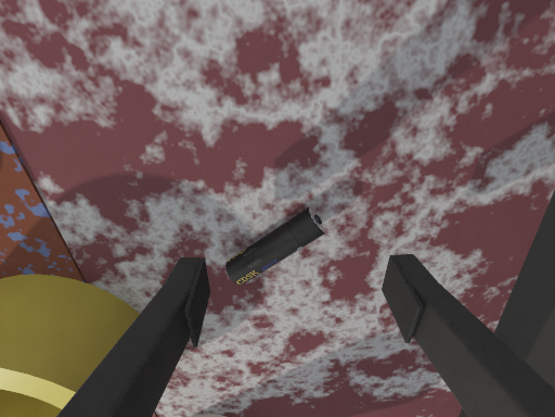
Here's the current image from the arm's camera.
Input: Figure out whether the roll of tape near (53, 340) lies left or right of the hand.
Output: That's left.
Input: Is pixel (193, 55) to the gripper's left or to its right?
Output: It's left for pixel (193, 55).
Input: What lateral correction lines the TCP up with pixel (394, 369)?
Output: Close to 7.5 centimetres right.
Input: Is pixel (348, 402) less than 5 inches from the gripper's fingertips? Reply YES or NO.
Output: NO
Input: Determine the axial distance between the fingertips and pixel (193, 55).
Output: That'd be 2.9 centimetres.
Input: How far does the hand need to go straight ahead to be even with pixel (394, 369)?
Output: Around 2.7 centimetres forward.
